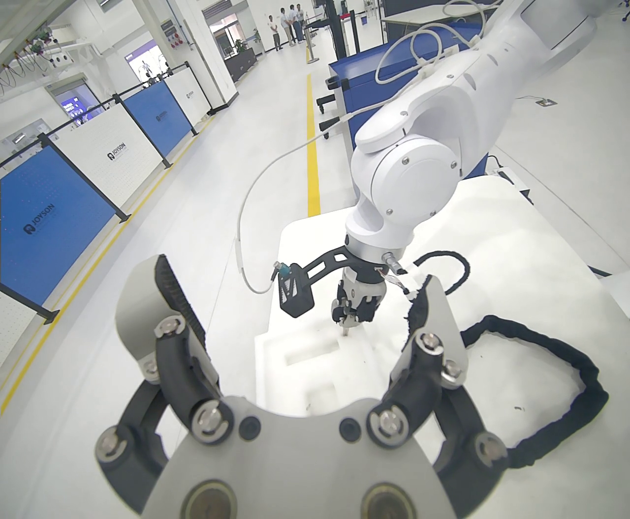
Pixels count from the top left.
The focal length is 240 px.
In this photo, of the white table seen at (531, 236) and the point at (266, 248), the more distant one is the point at (266, 248).
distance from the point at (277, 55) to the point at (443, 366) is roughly 808.2cm
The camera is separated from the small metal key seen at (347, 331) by 40.9cm.
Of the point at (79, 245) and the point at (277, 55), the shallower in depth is the point at (79, 245).
